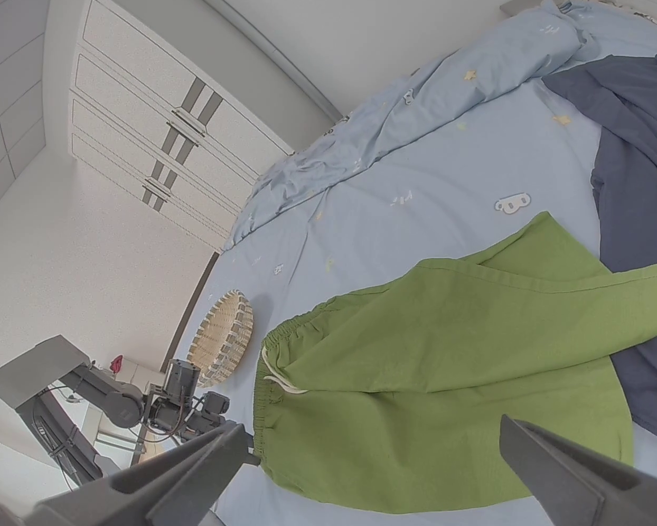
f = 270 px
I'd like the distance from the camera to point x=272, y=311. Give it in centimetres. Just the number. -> 65.6
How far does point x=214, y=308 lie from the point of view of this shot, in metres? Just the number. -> 0.793
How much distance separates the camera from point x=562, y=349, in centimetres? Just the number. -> 17.5
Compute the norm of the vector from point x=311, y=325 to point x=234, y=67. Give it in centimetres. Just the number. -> 151.3
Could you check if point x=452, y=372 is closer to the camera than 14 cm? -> Nope.
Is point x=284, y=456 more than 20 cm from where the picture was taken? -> Yep.
